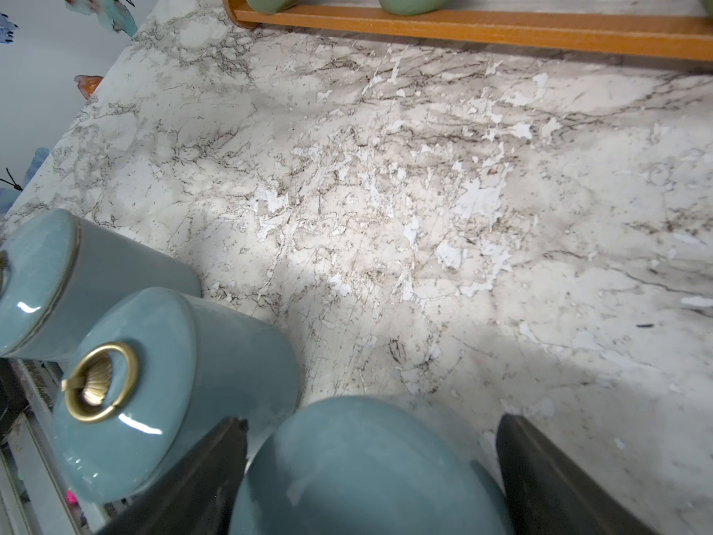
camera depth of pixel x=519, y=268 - 15 centimetres
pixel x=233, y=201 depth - 26 centimetres
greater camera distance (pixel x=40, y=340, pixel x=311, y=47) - pixel x=311, y=47
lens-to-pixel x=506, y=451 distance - 9 centimetres
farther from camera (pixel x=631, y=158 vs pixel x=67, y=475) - pixel x=631, y=158
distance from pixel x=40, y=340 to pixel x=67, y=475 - 9 centimetres
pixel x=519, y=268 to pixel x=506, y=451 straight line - 9 centimetres
